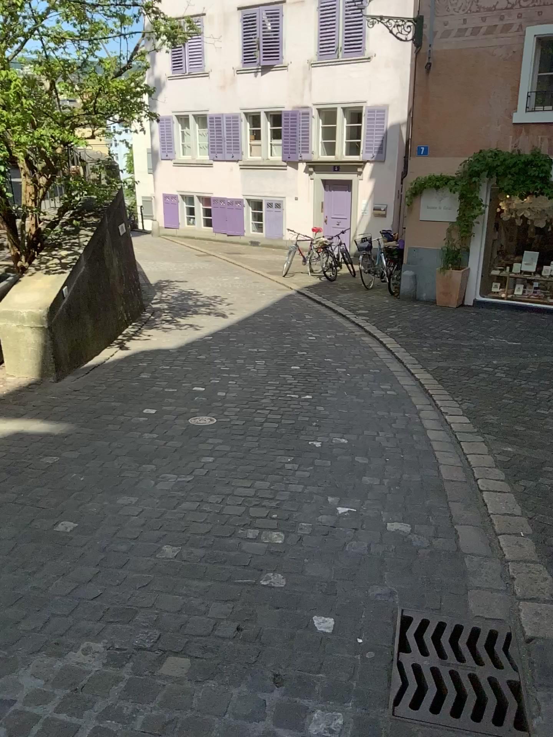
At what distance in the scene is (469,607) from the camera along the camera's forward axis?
7.13 ft

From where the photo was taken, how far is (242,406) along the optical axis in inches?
181

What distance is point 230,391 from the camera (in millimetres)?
4992

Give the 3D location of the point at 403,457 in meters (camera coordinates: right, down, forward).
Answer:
(0.75, 0.54, 3.64)

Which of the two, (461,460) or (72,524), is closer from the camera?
(72,524)

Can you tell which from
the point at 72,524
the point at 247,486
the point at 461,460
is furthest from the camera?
the point at 461,460

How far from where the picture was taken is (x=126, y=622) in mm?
2062

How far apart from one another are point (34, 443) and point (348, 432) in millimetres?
1982

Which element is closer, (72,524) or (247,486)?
(72,524)

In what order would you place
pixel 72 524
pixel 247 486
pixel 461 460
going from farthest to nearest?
pixel 461 460 > pixel 247 486 > pixel 72 524

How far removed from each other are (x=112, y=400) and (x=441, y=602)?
3120 mm

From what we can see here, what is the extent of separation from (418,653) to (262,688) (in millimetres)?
534

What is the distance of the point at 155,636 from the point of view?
6.53ft

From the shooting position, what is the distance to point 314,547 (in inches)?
101

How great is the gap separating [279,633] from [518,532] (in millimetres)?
1226

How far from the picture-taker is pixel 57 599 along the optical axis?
2191mm

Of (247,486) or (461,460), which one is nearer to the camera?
(247,486)

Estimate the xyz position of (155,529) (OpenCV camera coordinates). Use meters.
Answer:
(-0.54, 0.72, 2.68)

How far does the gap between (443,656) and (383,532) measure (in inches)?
30.1

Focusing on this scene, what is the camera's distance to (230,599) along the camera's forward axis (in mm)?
2201

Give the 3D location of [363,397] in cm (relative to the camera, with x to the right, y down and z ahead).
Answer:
(69, 25, 497)

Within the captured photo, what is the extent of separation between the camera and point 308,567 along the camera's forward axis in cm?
241

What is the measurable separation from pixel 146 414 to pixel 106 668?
2.58 m
